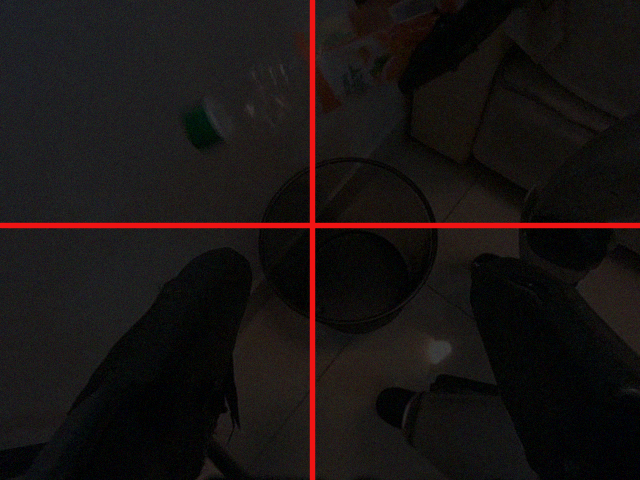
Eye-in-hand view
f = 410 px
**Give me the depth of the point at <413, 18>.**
24.0 cm

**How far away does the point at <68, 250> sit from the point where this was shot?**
37.5 cm

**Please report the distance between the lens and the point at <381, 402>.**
72.0 cm

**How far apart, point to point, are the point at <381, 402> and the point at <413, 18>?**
63.5 cm

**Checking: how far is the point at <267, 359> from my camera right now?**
77.0 cm

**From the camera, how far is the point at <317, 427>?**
72.8 cm

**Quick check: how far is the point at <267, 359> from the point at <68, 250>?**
46.7 cm

